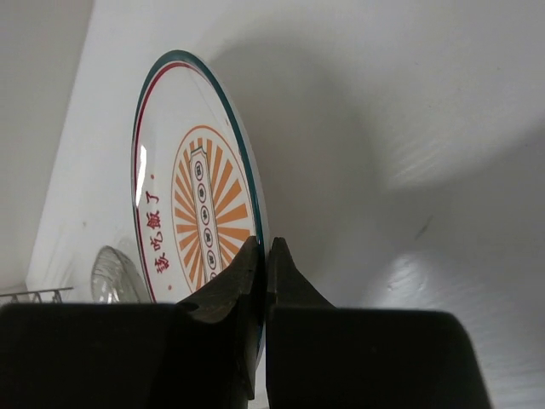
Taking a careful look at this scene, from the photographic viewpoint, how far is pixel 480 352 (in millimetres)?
134

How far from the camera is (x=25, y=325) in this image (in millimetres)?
32

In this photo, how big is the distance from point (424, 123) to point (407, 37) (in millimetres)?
37

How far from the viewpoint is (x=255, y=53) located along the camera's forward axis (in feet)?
0.66

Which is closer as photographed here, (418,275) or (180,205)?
(418,275)

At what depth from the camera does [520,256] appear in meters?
0.12

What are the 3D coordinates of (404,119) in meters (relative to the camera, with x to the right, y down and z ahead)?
(0.054, -0.036, 0.144)

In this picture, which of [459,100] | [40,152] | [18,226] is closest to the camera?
[459,100]

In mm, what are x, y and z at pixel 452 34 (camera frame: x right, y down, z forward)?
(67, -65, 128)

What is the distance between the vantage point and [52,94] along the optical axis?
17.15 inches

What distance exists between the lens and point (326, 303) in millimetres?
79

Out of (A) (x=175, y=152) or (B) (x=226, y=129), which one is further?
(A) (x=175, y=152)

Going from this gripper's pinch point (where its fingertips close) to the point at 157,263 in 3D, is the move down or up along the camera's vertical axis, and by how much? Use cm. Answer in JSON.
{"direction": "down", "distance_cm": 2.8}

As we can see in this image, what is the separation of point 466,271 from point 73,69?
483 mm

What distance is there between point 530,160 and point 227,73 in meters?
0.18

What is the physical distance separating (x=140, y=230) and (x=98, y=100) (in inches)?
8.28

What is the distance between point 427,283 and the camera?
0.14m

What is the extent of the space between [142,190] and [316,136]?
0.489 ft

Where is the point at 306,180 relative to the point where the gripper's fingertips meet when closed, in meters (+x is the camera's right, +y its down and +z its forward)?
(0.021, -0.031, 0.036)

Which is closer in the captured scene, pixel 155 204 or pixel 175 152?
pixel 175 152

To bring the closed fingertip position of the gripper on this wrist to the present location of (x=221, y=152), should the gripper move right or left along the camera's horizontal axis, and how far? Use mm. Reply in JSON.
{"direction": "left", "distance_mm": 25}

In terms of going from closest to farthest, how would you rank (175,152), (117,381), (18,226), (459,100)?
1. (117,381)
2. (459,100)
3. (175,152)
4. (18,226)

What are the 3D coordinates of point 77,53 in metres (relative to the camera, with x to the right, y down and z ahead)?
(-0.247, -0.182, 0.403)

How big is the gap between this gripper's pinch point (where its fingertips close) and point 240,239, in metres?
0.03

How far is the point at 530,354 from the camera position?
122 millimetres

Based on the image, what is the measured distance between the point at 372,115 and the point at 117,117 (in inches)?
11.71

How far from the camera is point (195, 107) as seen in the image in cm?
18.8
